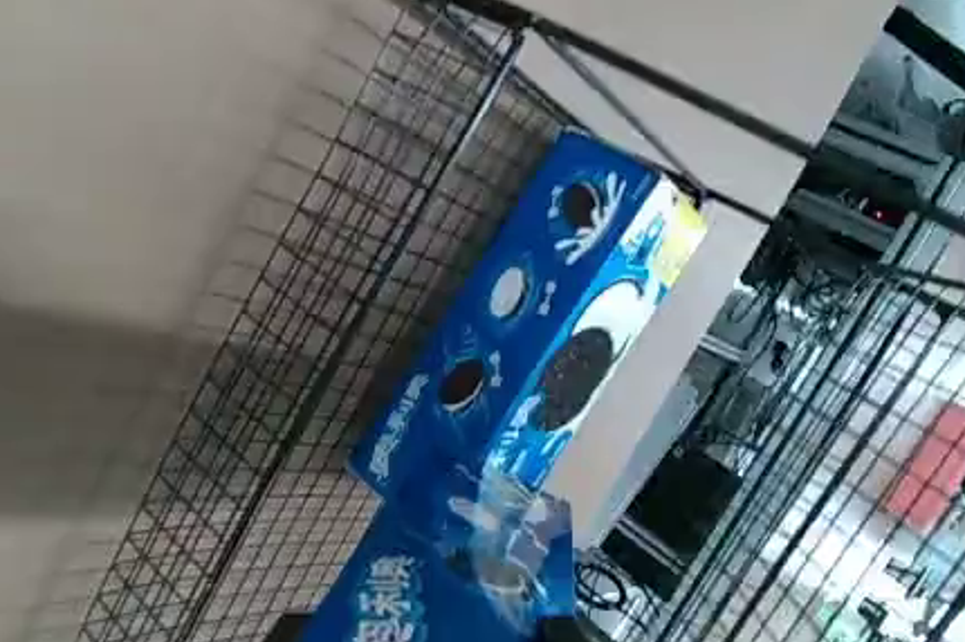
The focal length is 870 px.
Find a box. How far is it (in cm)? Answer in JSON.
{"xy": [600, 236], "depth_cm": 34.4}
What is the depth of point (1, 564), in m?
0.278
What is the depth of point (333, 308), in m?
0.332
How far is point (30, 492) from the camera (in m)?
0.273
